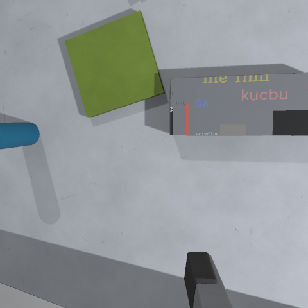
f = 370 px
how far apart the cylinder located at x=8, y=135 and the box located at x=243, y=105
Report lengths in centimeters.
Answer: 24 cm
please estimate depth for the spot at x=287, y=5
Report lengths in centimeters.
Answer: 37 cm
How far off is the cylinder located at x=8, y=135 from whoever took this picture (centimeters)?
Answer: 37 cm
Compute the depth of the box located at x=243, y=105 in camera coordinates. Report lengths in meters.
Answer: 0.37 m
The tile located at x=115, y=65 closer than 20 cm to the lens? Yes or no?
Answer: no
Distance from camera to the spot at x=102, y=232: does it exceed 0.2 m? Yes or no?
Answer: yes
